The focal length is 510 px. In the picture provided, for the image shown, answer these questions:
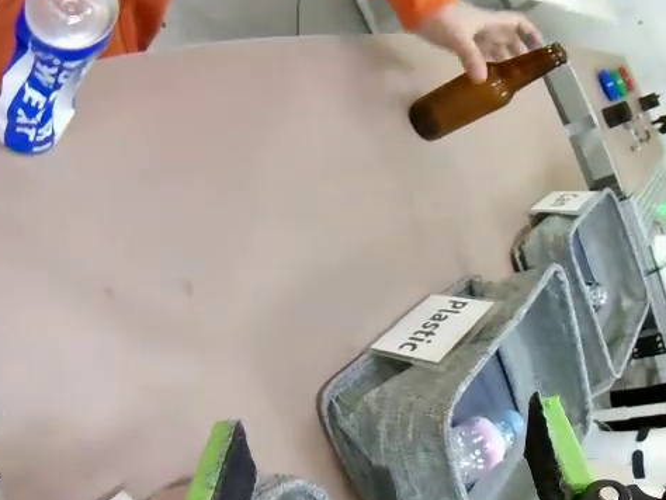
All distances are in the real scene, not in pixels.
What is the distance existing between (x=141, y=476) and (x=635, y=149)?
6.915 feet

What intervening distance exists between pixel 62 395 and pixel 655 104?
2.684m

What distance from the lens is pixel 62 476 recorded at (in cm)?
26.3

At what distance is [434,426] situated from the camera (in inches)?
12.47

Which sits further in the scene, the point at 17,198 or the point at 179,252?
the point at 179,252

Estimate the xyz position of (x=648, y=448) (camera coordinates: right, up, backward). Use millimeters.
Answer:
(562, -348, -737)

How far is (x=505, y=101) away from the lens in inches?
20.25

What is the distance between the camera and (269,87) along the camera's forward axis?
453 millimetres

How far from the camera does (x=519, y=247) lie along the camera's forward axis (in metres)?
0.643

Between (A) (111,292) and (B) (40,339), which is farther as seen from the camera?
(A) (111,292)

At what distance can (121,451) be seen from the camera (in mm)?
293

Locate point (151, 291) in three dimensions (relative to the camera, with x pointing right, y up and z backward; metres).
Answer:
(-0.126, -0.027, -0.337)

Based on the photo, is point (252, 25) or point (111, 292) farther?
point (252, 25)

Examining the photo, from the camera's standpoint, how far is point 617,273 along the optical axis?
2.613 feet

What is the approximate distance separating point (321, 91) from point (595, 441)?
31.74 inches

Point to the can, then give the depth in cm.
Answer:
(55,58), 21.9 cm

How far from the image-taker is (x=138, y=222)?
34.3 cm

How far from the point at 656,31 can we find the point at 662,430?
2.664 m
